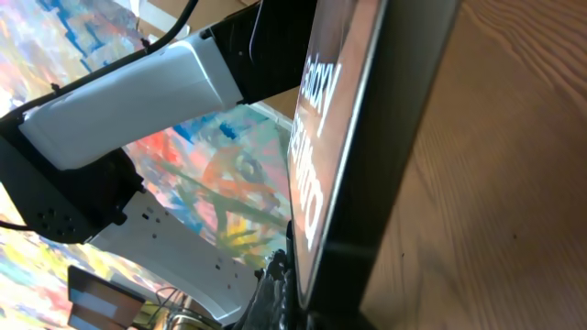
Prompt: is point (x=260, y=235) closer than 2 meters to the camera
Response: yes

Prompt: Find the depth of point (x=570, y=85).
Response: 0.317 meters

Prompt: Compute the depth of point (x=202, y=192) in camera coordinates.
Response: 1.130 meters

Prompt: I need the actual distance from point (x=258, y=227) to point (x=202, y=192), not the on-screen one.
Response: 0.270 meters

Prompt: Which of point (x=138, y=90) and point (x=533, y=66) is at the greater distance from the camera?
Response: point (x=533, y=66)

Prompt: Calculate the distance from point (x=533, y=66) to point (x=260, y=235).
Response: 1.065 meters

